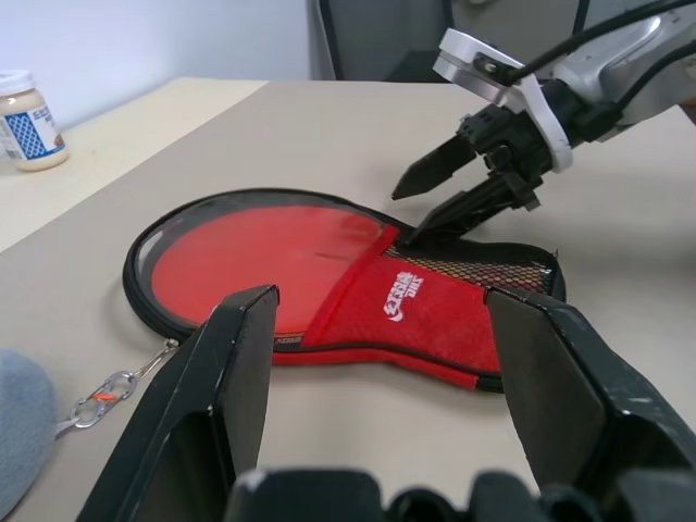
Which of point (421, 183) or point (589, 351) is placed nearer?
point (589, 351)

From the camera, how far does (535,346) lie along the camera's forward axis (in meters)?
0.079

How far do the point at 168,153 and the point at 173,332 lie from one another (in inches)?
12.16

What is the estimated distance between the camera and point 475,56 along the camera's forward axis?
232 mm

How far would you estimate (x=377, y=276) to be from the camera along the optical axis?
0.897 feet

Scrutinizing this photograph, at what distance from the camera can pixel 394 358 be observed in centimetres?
22.8

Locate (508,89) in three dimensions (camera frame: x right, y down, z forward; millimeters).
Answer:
(91, -99, 241)

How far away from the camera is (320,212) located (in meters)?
0.354

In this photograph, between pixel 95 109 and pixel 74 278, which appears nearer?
pixel 74 278

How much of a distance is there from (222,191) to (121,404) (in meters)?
0.213

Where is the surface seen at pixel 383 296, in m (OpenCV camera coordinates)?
(0.021, 0.020, 0.259)

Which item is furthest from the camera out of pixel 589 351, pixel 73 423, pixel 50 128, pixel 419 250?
pixel 50 128

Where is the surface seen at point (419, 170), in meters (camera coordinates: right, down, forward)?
(0.056, -0.074, 0.342)

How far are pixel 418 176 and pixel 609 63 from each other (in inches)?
5.78

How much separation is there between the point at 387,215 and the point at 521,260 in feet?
0.365

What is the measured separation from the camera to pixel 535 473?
0.078 metres

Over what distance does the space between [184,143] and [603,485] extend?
1.773 ft

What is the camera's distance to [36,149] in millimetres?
458

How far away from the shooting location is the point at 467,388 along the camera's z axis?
22.2cm

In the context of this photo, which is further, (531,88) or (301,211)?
(301,211)

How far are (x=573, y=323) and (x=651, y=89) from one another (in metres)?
0.236

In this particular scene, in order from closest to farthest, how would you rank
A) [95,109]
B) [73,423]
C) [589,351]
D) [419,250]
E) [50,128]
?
1. [589,351]
2. [73,423]
3. [419,250]
4. [50,128]
5. [95,109]

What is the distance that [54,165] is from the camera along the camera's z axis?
1.584ft
